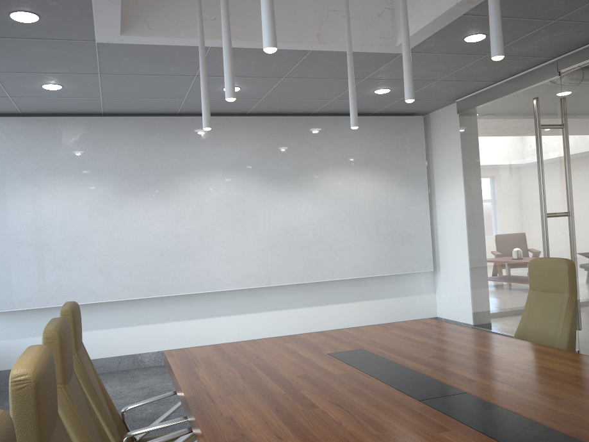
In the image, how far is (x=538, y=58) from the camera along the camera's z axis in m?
6.44

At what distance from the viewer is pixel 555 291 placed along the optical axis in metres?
4.29

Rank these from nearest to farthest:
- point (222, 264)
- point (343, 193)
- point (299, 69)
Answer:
point (299, 69), point (222, 264), point (343, 193)

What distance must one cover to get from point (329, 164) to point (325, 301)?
209cm

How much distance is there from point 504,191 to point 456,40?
263 cm

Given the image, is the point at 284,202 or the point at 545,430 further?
the point at 284,202

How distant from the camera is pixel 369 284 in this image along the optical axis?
892 centimetres

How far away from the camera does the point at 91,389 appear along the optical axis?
3.12m

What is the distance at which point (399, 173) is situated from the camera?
8928 millimetres

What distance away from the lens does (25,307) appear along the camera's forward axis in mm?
7236

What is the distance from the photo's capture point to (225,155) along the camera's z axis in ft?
26.6

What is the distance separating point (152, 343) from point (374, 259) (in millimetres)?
3511

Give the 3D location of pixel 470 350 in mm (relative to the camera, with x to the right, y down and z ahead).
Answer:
(1140, 834, 3661)

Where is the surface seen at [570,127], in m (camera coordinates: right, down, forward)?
(3.08, -1.04, 6.36)

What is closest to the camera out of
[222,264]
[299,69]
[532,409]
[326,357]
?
[532,409]

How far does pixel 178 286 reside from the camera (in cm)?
783

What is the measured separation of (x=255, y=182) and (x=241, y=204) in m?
0.39

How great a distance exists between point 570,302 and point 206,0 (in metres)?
3.90

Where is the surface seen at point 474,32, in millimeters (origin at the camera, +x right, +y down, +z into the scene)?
(1695, -1779, 5397)

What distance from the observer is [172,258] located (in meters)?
7.82

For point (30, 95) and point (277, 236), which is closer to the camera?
point (30, 95)

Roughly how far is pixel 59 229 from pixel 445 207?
5.64 meters

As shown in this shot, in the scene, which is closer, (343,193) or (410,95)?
(410,95)
